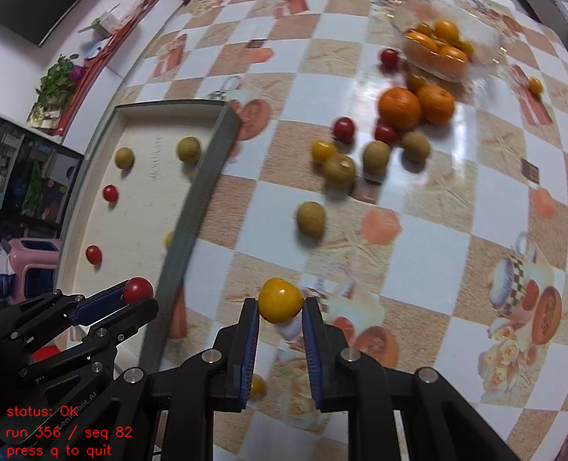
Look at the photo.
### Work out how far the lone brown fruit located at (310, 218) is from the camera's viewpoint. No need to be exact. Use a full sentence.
The lone brown fruit located at (310, 218) sits 19 centimeters from the camera.

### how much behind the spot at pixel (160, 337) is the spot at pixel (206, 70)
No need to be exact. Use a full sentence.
Behind the spot at pixel (160, 337), at a greater camera distance, sits the spot at pixel (206, 70), by 7 centimeters.

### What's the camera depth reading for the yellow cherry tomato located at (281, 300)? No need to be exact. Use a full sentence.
Seen from the camera, the yellow cherry tomato located at (281, 300) lies at a depth of 11 centimeters.

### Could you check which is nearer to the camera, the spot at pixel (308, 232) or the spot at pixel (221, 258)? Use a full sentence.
The spot at pixel (308, 232) and the spot at pixel (221, 258) differ in depth, and the closer of them is the spot at pixel (308, 232).

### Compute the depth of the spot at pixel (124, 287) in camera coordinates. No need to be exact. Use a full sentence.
Measured from the camera, the spot at pixel (124, 287) is 16 centimeters away.

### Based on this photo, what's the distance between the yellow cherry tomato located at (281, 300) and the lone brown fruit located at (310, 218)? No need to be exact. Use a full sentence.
The vector from the yellow cherry tomato located at (281, 300) to the lone brown fruit located at (310, 218) has a length of 9 centimeters.

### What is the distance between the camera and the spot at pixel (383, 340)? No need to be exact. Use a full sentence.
The spot at pixel (383, 340) has a depth from the camera of 18 centimeters.

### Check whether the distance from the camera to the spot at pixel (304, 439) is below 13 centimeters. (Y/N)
N

